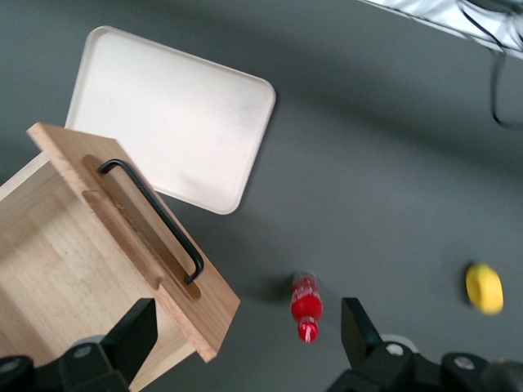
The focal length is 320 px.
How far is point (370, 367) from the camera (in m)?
0.09
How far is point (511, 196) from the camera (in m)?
0.58
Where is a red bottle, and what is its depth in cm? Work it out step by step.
Position in the image: (306, 305)
Edge pixels: (291, 307), (322, 307)
Apparent size = 322 − 291 = 31 px
Physical size ≈ 5.0 cm
Depth = focal length × physical size ÷ apparent size = 320 × 5.0 ÷ 31 = 51.6 cm
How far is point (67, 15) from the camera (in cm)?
61.1
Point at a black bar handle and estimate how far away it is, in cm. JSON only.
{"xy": [111, 163], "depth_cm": 34.0}
